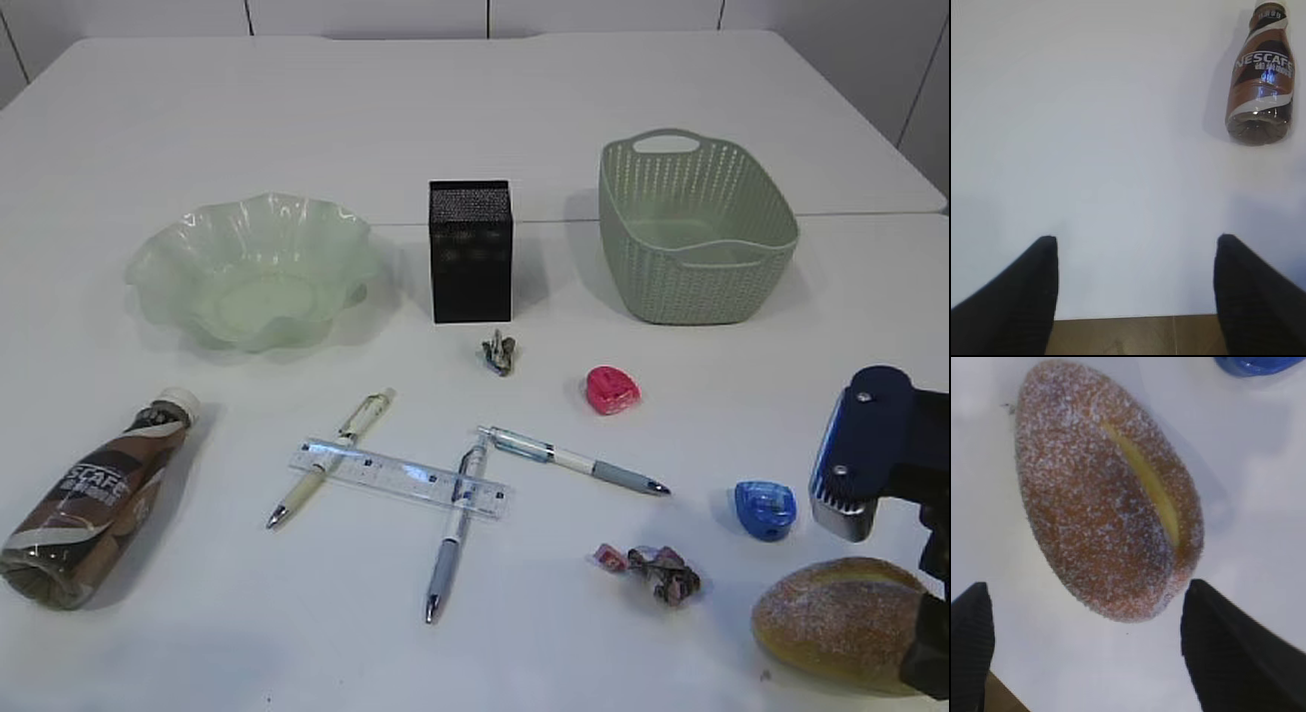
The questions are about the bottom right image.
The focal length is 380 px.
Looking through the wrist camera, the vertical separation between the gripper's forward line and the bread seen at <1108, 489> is 0.03 meters up.
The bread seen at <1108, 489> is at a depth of 0.12 meters.
